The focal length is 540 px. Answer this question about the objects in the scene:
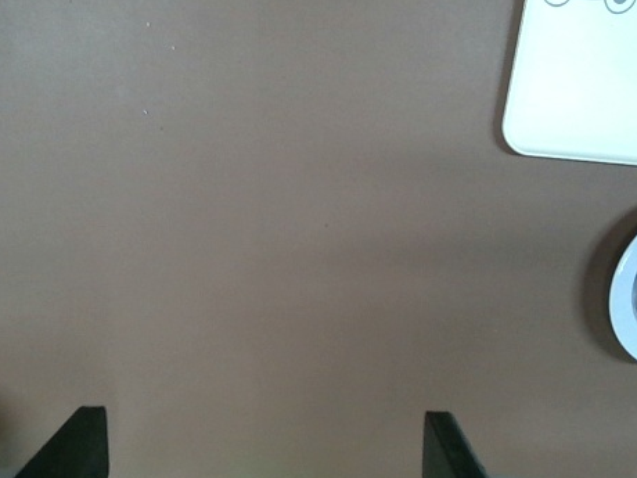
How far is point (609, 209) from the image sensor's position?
631 mm

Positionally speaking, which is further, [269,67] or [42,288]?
[42,288]

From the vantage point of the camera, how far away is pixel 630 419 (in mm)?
713

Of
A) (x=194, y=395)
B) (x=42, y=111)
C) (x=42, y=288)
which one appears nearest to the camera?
(x=42, y=111)

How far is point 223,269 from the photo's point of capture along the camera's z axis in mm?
604

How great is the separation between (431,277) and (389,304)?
57 mm

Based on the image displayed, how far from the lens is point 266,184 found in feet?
1.913

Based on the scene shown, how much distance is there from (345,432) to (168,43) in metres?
0.499

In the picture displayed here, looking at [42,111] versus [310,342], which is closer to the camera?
[42,111]

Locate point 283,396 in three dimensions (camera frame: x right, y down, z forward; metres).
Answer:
(-0.043, 0.192, 0.654)

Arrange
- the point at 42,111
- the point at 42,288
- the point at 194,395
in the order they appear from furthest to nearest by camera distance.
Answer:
1. the point at 194,395
2. the point at 42,288
3. the point at 42,111

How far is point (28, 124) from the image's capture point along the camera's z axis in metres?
0.541

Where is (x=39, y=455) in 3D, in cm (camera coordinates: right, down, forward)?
(-6.4, 4.9, 12.0)

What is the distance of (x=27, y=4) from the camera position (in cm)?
51.2

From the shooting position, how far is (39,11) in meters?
0.514

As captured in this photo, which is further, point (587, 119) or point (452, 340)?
point (452, 340)

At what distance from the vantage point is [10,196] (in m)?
0.558

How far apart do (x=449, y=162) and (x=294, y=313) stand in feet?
0.803

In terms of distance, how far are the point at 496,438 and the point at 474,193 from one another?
32.8 centimetres

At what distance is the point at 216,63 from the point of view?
0.544 metres

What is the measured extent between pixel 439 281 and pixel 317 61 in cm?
28.5

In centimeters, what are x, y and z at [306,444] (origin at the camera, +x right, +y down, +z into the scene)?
(-1.5, 25.8, 67.5)

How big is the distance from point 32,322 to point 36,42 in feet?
0.997
